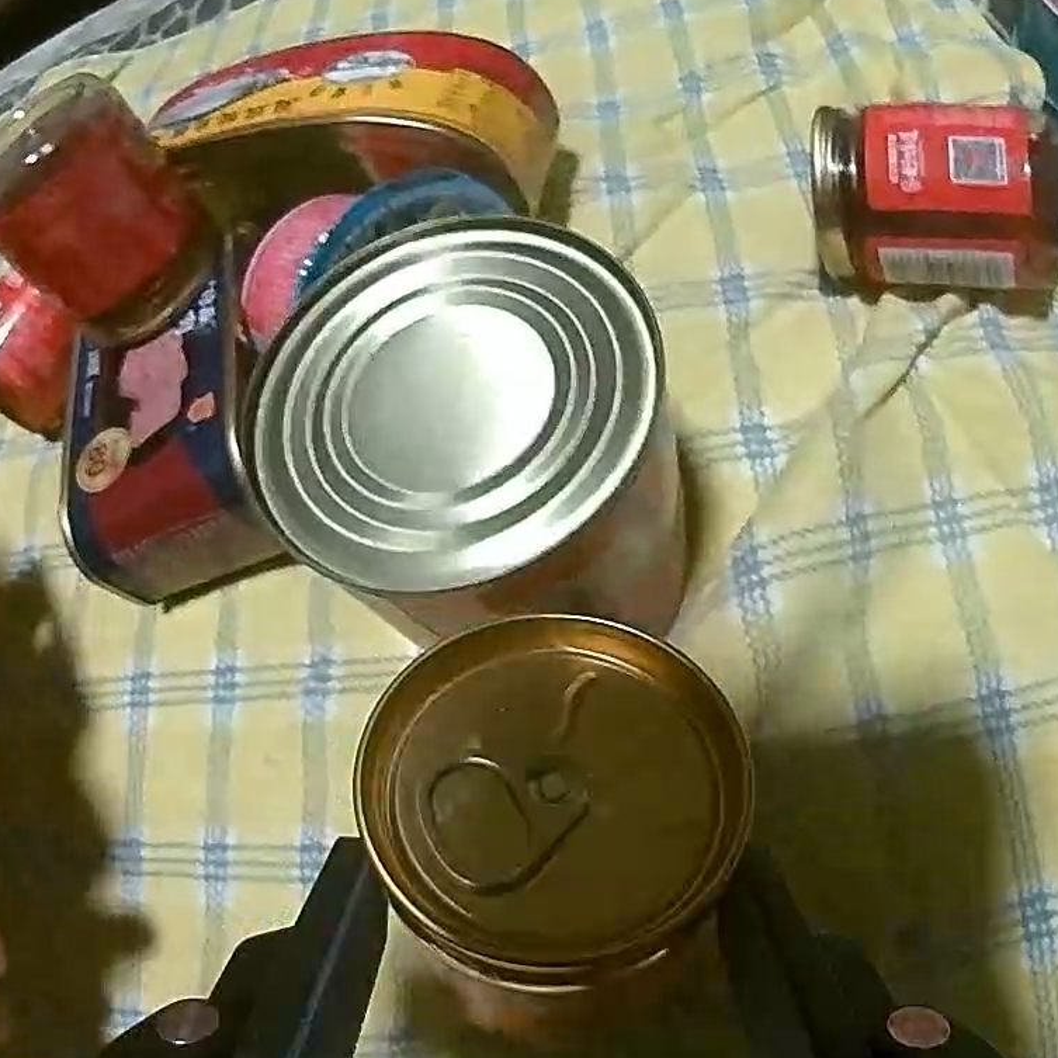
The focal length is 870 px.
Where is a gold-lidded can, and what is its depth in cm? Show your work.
Position in the image: (558, 784)
Endpoints: (381, 881), (737, 717)
Size in pixels = √((737 - 381)² + (881 - 717)²) = 392 px
Real size ≈ 4.8 cm
Depth = focal length · real size / size in pixels = 870 · 4.8 / 392 = 10.7 cm
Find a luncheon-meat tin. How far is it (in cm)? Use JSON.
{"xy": [151, 489], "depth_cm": 18.6}
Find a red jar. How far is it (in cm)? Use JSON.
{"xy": [80, 201], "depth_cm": 15.8}
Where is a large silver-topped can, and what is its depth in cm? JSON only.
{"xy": [453, 405], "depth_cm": 13.8}
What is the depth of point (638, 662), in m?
0.110
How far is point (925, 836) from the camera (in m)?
0.173
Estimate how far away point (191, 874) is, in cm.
20.4
